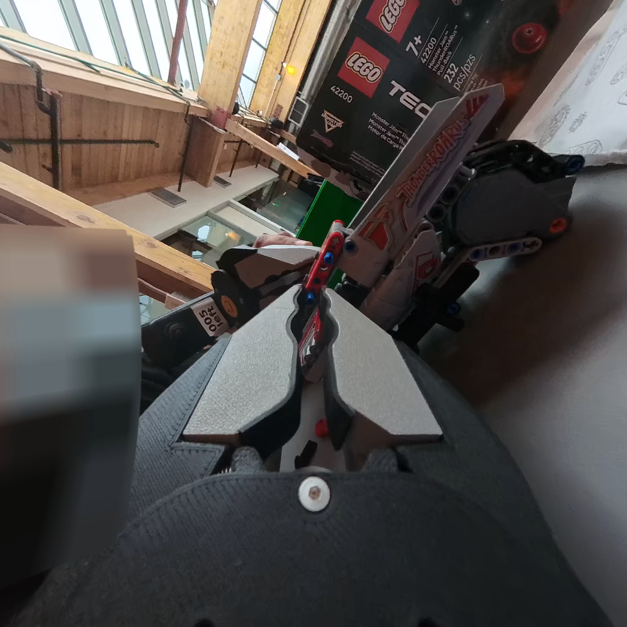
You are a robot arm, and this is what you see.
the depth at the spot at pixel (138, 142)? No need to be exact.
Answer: About 381 cm
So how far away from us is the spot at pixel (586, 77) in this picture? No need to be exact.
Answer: About 13 cm
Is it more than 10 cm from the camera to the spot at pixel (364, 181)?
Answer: Yes
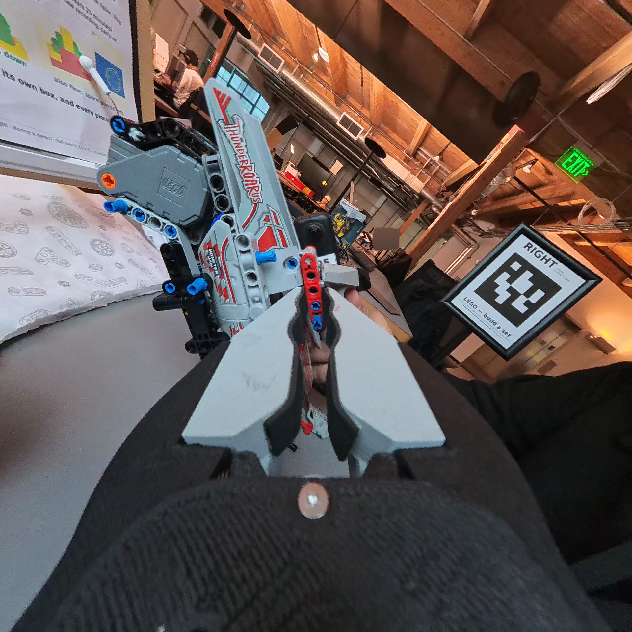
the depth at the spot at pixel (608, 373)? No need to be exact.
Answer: About 31 cm
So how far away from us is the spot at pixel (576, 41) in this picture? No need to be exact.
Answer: About 258 cm
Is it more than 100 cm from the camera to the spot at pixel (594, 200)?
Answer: Yes
